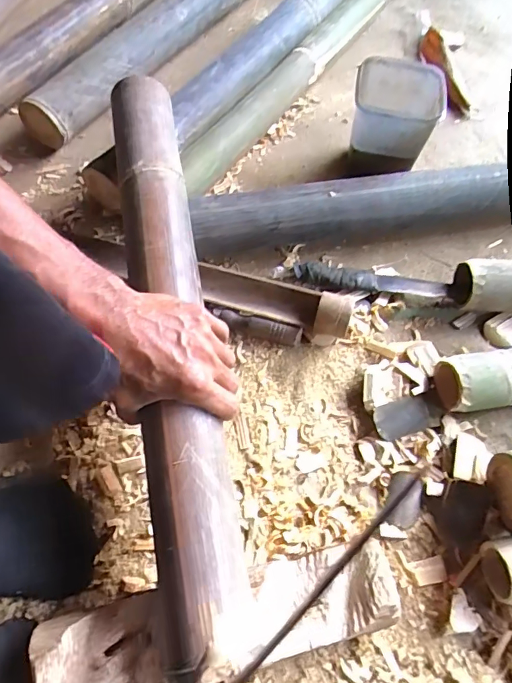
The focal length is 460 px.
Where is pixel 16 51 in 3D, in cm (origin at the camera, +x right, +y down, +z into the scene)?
(-34.8, -42.2, 67.5)

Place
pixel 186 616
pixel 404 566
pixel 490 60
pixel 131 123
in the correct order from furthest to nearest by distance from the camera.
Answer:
pixel 490 60, pixel 131 123, pixel 404 566, pixel 186 616

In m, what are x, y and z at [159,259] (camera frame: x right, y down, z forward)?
(-0.093, -0.079, 0.448)

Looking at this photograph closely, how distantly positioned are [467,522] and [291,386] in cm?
22.2

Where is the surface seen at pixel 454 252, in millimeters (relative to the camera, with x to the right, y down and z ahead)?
(262, -117, 609)

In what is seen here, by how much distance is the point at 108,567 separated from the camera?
0.442 metres

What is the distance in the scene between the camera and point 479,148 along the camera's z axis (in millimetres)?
687

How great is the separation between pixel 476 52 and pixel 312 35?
0.973ft

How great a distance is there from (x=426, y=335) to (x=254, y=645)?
377 millimetres

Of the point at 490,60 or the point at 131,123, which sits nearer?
the point at 131,123

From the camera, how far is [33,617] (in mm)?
420

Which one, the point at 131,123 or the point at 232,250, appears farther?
the point at 232,250

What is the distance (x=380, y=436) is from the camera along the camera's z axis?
0.494 m

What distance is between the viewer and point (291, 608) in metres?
0.406

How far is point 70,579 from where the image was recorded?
0.429m

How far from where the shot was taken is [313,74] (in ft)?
2.250

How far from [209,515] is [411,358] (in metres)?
0.300

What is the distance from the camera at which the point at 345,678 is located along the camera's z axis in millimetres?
405

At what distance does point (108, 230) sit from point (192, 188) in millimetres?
130

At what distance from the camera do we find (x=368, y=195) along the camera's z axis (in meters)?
0.565

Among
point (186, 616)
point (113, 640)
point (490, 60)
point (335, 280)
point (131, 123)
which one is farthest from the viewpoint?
point (490, 60)

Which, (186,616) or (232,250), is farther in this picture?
(232,250)

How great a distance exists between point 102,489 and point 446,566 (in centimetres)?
34.7
